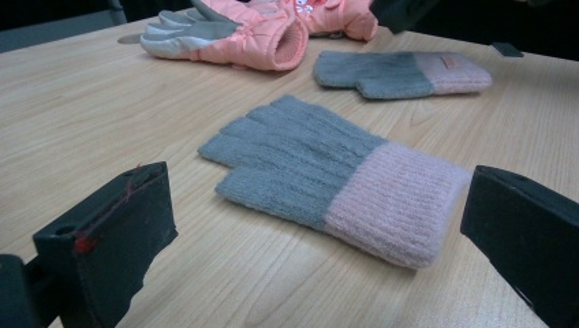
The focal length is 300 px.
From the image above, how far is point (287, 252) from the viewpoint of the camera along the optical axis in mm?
147

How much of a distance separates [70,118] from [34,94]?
0.247 ft

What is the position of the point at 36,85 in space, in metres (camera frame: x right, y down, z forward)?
(-0.258, -0.080, 0.299)

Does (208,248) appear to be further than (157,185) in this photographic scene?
Yes

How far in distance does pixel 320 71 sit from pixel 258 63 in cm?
6.1

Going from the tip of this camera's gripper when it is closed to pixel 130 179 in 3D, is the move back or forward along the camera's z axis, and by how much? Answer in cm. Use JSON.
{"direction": "back", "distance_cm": 4.0}

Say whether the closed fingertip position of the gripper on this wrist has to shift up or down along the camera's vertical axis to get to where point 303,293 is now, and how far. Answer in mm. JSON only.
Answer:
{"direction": "down", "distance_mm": 49}

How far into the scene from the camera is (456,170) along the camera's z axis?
16.6 centimetres

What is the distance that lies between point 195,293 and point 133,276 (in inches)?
2.71

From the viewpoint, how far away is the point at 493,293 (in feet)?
0.425

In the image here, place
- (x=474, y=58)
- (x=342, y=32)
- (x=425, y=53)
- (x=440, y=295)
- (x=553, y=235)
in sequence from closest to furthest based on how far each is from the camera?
(x=553, y=235)
(x=440, y=295)
(x=425, y=53)
(x=474, y=58)
(x=342, y=32)

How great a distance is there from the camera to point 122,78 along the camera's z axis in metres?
0.311

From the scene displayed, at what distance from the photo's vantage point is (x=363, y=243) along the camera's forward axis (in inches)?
5.49

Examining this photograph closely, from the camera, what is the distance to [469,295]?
0.129 meters

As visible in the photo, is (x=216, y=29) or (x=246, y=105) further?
(x=216, y=29)

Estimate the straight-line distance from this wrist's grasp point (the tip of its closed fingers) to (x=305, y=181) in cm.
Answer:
5.6

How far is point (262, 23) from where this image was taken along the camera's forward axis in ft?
0.993

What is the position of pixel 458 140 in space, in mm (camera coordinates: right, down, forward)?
(125, -18, 218)

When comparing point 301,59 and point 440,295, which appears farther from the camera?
point 301,59

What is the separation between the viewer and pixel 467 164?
0.196m

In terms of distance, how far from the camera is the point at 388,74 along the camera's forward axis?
282 millimetres

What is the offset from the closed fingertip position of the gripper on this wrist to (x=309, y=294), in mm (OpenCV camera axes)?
(-1, 50, 16)

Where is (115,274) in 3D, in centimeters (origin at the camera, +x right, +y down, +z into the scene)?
(-3.7, 2.4, 6.3)

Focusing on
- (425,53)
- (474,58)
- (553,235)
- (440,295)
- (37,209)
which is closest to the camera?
(553,235)

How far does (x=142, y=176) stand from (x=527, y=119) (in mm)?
286

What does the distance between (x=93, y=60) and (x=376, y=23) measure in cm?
34.5
